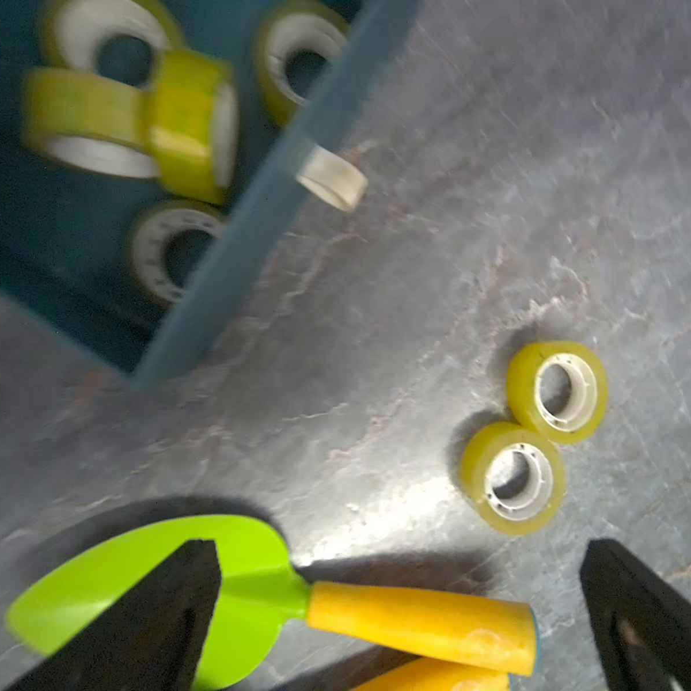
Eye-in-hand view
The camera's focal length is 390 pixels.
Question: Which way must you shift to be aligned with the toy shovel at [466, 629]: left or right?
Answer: right

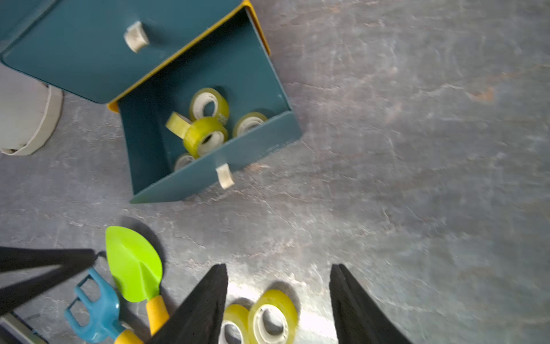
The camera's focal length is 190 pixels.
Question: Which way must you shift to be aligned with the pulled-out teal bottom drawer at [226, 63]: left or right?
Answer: left

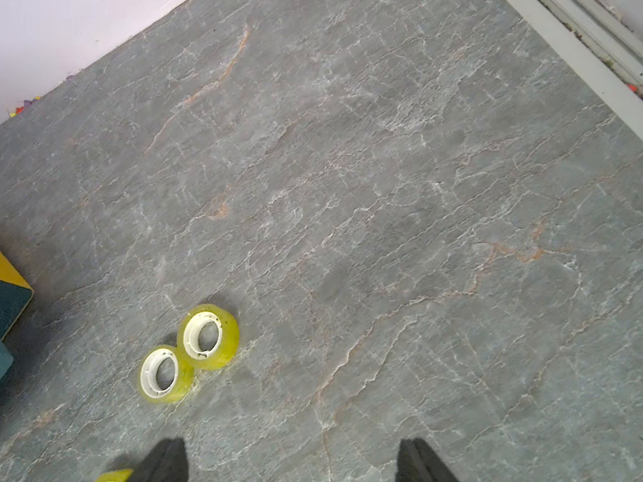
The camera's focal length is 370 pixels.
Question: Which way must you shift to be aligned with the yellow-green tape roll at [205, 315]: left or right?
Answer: left

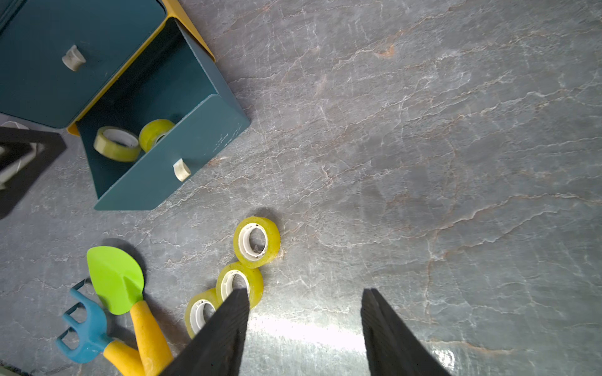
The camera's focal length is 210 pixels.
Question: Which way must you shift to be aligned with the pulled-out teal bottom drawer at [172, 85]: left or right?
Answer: left

